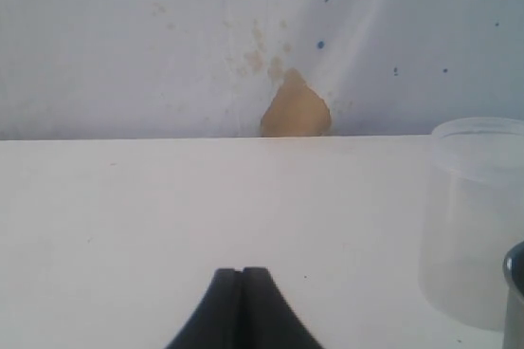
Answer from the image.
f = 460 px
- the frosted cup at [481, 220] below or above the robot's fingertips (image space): above
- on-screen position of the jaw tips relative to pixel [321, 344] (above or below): above
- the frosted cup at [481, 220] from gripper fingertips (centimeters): 26.8
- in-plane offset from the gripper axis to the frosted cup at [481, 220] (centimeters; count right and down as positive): 17.1, 7.6
